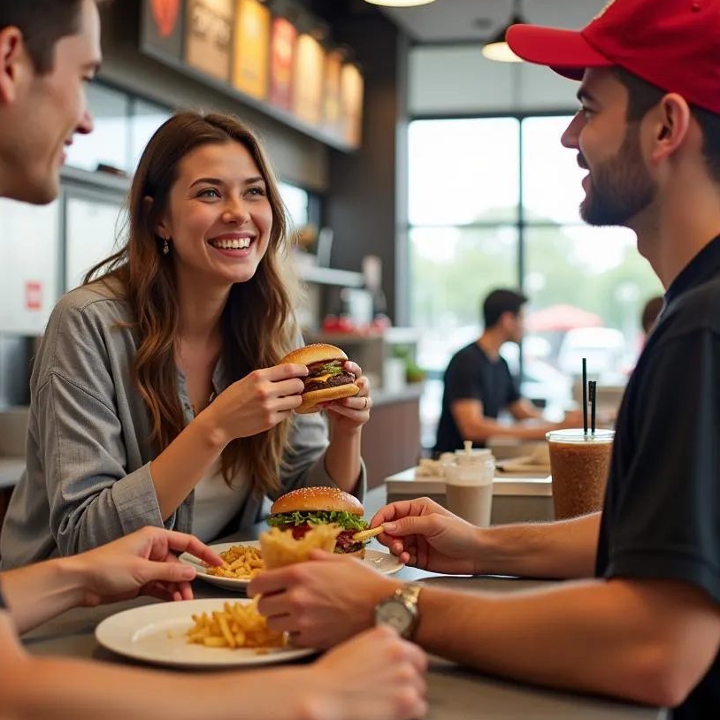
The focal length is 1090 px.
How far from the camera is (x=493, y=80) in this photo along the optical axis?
32.5ft

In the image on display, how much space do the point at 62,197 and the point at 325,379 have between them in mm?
3418

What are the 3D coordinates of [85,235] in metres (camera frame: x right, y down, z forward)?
(-1.39, -0.63, 5.49)

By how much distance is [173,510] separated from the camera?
2.01 meters

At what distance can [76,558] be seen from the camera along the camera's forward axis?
148 cm

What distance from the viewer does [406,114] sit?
9225mm

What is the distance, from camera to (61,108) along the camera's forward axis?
3.85ft

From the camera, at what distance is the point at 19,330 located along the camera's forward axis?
493 centimetres

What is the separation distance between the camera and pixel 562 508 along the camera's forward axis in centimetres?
221

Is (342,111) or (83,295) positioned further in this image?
(342,111)

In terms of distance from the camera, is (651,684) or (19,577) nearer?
(651,684)

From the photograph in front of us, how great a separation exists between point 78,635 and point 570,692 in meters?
0.65

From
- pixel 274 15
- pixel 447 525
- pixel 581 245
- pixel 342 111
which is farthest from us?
pixel 581 245

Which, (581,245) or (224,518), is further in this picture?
(581,245)

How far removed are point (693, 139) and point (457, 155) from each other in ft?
30.1

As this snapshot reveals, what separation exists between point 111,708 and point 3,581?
0.49 m

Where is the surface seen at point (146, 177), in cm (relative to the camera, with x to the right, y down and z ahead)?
(-49, -42, 251)

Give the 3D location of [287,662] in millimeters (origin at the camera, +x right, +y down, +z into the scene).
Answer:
(-87, 361, 1299)

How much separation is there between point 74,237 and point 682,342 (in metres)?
4.58

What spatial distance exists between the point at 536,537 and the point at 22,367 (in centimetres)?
376

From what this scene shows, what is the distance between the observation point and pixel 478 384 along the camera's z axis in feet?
19.3

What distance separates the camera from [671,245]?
141cm

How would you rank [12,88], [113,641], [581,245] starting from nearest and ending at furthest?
[12,88] → [113,641] → [581,245]
